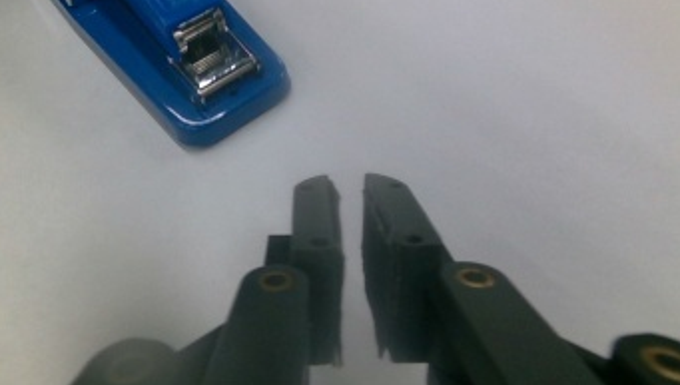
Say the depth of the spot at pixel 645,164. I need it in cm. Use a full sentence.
In camera coordinates, the spot at pixel 645,164 has a depth of 16.2 cm.

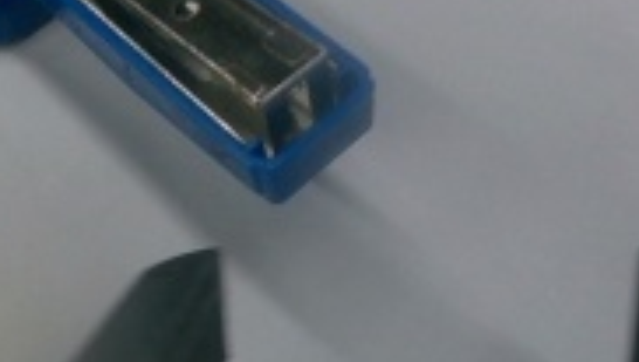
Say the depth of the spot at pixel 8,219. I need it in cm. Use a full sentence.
In camera coordinates, the spot at pixel 8,219 has a depth of 14.8 cm.

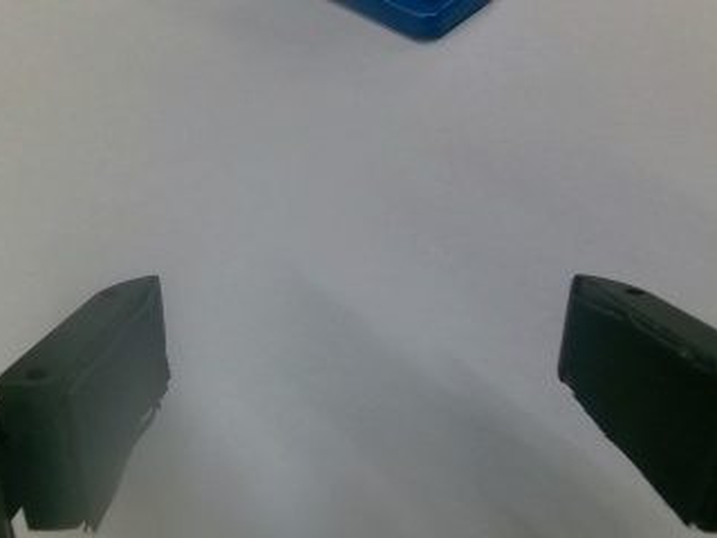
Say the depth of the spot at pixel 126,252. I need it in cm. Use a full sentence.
In camera coordinates, the spot at pixel 126,252 has a depth of 16.4 cm.

